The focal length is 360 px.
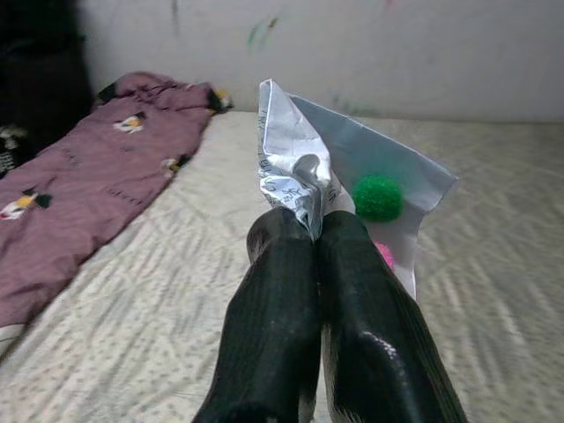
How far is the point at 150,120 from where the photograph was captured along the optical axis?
113.0 cm

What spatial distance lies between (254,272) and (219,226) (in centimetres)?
68.4

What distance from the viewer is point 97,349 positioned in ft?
1.647

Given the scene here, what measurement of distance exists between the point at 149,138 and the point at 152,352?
0.699 meters

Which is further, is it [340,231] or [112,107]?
[112,107]

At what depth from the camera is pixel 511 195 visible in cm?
83.6

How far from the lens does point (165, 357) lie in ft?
1.604

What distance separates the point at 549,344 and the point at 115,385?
0.591 m

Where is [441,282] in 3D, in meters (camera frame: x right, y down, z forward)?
(0.269, 0.125, 0.603)

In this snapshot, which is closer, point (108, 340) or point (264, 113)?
point (264, 113)

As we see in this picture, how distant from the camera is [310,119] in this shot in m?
0.123

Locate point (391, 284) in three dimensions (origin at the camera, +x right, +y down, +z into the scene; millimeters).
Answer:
(20, 14, 66)

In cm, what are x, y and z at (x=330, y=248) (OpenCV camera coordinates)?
(1.0, 0.9, 7.7)

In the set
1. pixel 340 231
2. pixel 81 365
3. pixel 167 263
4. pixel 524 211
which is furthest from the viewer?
pixel 524 211

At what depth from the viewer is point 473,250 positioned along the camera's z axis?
671mm

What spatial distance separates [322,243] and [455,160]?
1.017m

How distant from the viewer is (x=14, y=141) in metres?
1.157

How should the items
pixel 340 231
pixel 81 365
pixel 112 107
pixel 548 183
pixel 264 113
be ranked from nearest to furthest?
pixel 340 231
pixel 264 113
pixel 81 365
pixel 548 183
pixel 112 107

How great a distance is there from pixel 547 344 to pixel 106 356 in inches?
24.23

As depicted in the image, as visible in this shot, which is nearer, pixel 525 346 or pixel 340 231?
pixel 340 231

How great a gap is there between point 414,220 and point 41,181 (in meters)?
0.958

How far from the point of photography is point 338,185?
10.2 centimetres

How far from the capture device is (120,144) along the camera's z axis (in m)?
1.007
